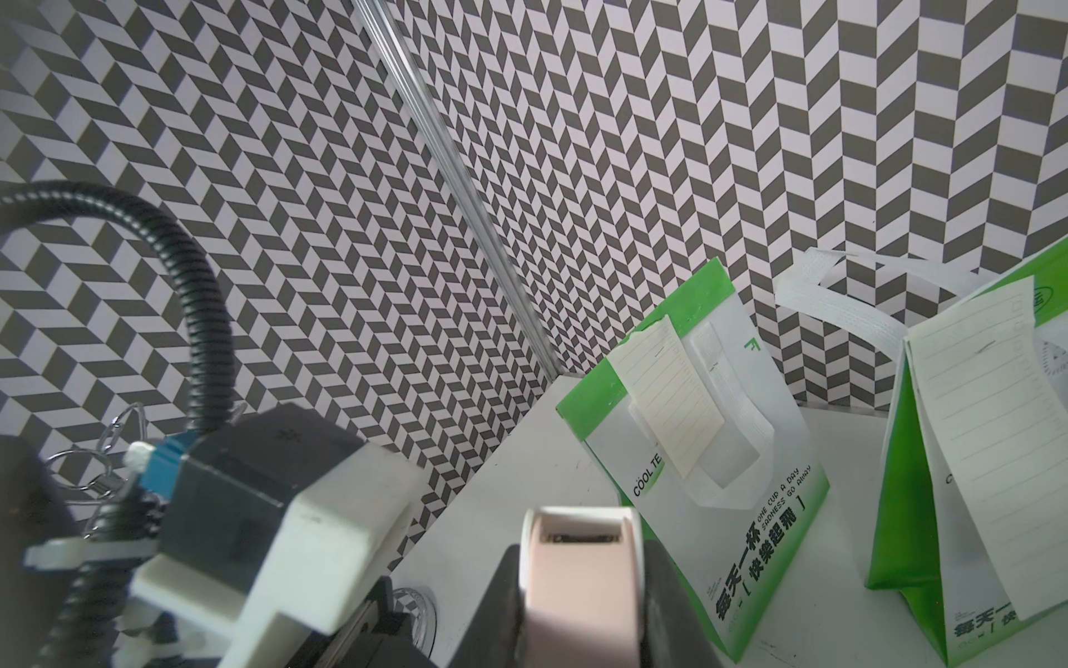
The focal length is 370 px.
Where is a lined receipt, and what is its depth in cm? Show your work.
Position in the image: (651, 363)
Opposite edges: (634, 332), (705, 448)
Apparent size = sqrt((705 - 634)^2 + (448 - 332)^2) = 136 px
Physical size: about 10.9 cm
Depth = focal length * physical size / apparent size = 370 * 10.9 / 136 = 29.7 cm
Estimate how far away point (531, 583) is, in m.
0.075
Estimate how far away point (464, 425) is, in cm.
69.9
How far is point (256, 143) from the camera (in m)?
0.469
